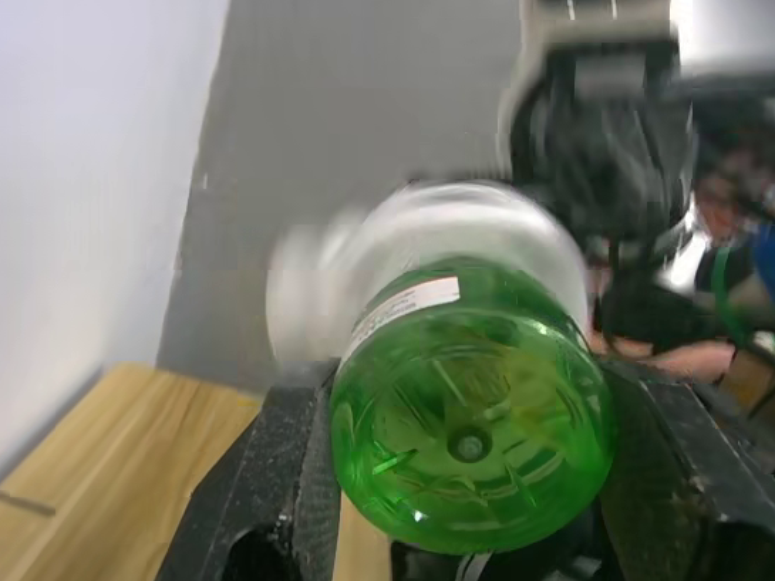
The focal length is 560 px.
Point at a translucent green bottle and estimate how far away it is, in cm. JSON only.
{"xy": [474, 424], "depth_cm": 8.3}
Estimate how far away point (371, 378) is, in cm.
8.1
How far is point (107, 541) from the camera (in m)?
0.38
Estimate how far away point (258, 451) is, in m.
0.07
